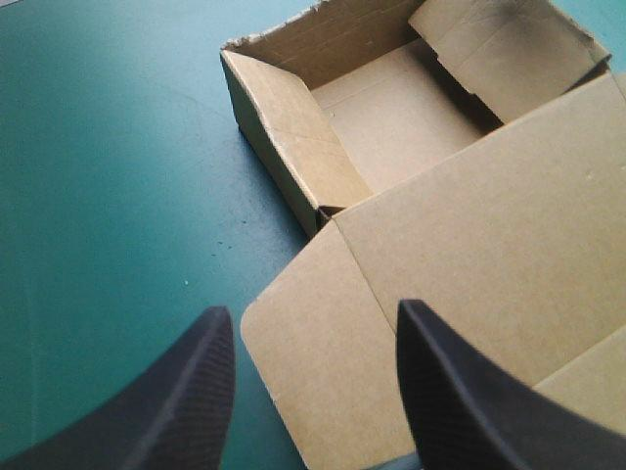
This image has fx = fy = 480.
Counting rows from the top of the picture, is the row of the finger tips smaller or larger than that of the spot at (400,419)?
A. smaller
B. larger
A

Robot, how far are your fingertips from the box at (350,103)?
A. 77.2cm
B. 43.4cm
B

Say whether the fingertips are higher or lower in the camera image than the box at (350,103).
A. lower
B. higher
A

